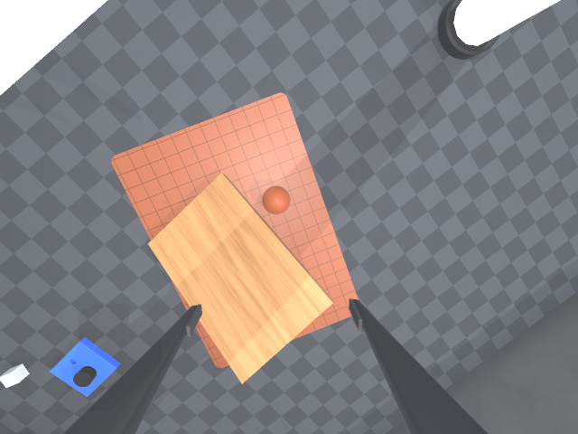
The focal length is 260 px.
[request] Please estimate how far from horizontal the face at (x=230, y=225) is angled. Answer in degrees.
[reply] 26
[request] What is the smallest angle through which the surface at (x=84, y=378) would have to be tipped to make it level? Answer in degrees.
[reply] 1
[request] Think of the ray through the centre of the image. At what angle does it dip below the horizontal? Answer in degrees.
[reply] 79
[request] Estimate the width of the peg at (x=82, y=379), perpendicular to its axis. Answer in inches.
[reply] 1
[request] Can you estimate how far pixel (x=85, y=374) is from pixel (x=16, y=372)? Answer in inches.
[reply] 4
